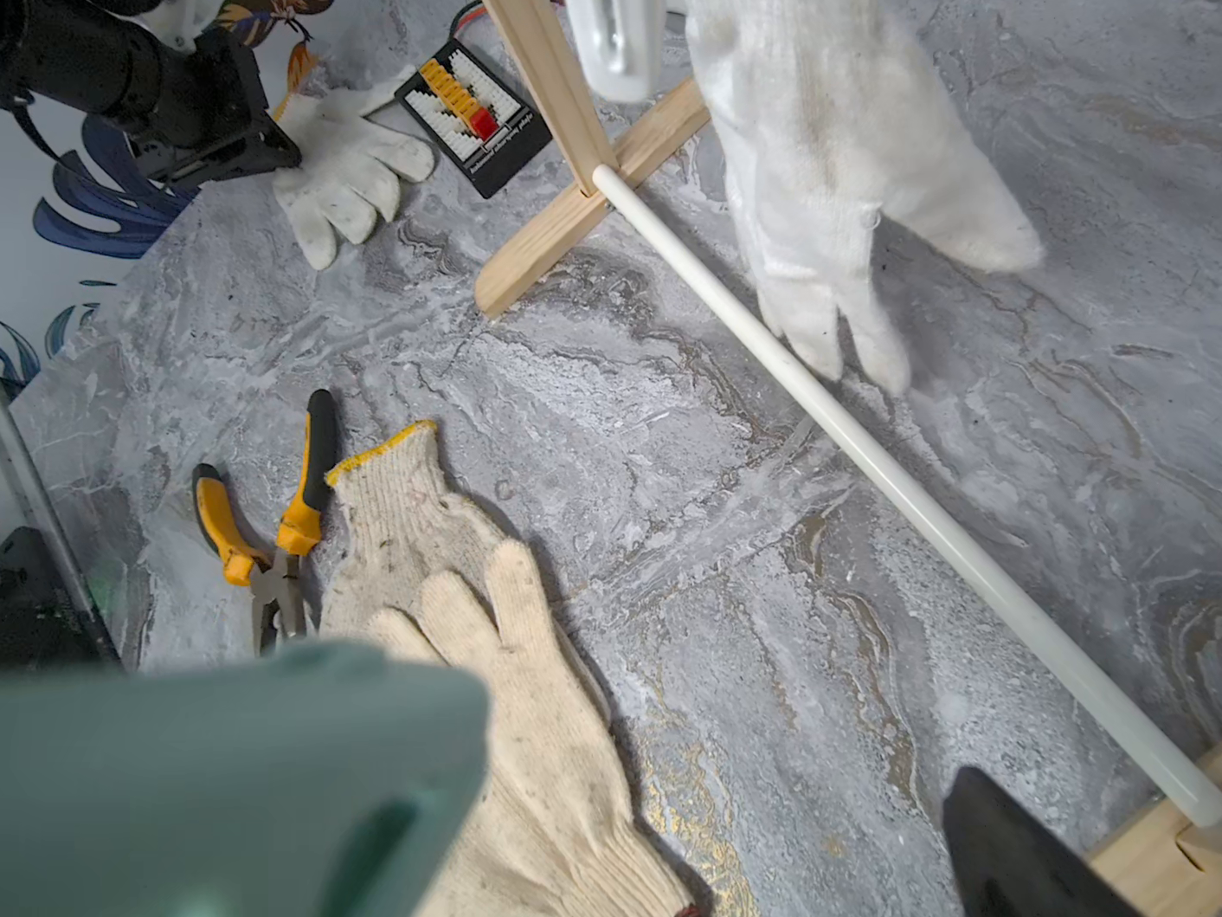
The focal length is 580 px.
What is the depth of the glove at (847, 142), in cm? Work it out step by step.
Physical size ≈ 9.0 cm
Opposite edges: (731, 213), (940, 86)
Size in the image = √((940 − 731)² + (213 − 86)²) = 245 px
Distance from the camera = focal length × physical size / size in the image = 580 × 9.0 / 245 = 21.3 cm
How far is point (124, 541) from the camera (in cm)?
42.3
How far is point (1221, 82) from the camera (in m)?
0.304
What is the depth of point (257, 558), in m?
0.368
